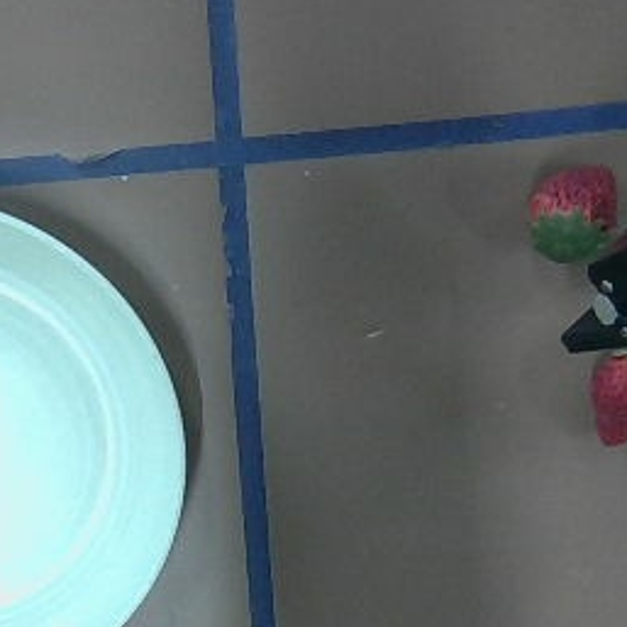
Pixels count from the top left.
(1) Which side of the image has the strawberry seen at 572,206 in it, right or left?
Solution: right
(2) If every pixel's y were replaced by height minus y, which side would the strawberry seen at 572,206 land on, left or right?
Solution: right
